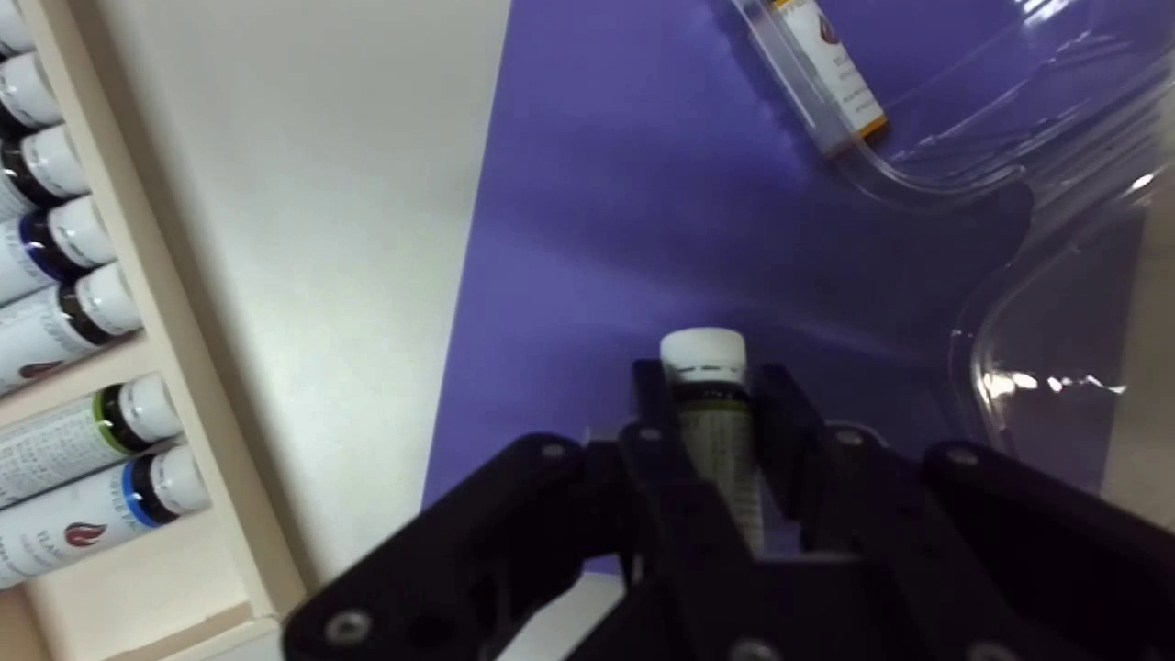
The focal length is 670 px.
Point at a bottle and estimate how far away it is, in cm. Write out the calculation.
Pixel: (87, 517)
Endpoints: (80, 480), (107, 548)
Apparent size = √((107 − 80)² + (548 − 480)²) = 73 px
Actual size ≈ 2.3 cm
Distance = focal length × actual size / apparent size = 670 × 2.3 / 73 = 21.1 cm
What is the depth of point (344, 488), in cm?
23.7
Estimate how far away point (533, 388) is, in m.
0.243
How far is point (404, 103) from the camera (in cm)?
24.0
